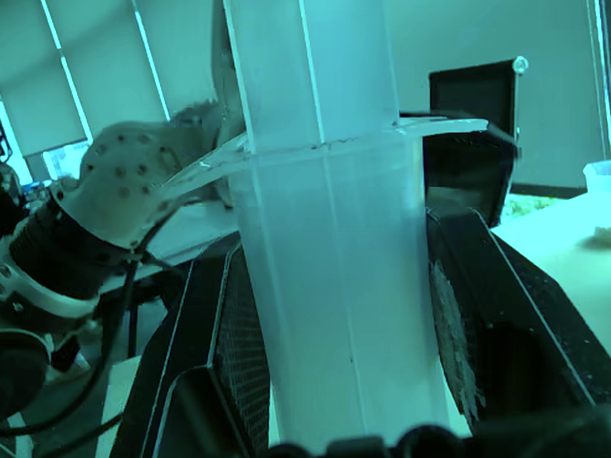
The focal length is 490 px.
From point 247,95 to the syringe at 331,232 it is 1 in.
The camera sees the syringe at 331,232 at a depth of 3 in.
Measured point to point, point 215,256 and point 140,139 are 8 in apart.
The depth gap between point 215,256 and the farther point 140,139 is 7 in.
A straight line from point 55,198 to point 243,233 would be 9 in long.
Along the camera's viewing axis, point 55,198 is 10 in out.
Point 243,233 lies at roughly 3 in from the camera.
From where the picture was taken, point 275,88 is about 3 in away.
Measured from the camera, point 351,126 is 3 in away.
